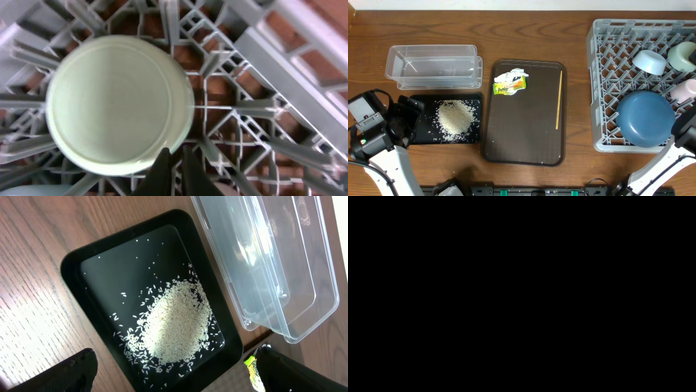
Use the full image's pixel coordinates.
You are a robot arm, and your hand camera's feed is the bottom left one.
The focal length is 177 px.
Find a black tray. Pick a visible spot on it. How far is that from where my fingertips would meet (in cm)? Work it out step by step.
Where the fingertips would meet: pixel (173, 357), depth ≈ 9.5 cm
Black tray: pixel (76, 266), depth ≈ 23.8 cm
Forward = object depth - fingertip depth = 23.8 - 9.5 = 14.3 cm
Right of the fingertips ≈ -13.3 cm
Down from the fingertips ≈ -7.1 cm
Straight-line distance = √(forward² + right² + down²) = √(14.3² + (-13.3)² + (-7.1)²) = 20.8 cm
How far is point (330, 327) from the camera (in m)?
0.47
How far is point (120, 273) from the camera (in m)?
0.26
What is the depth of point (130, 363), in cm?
27.9
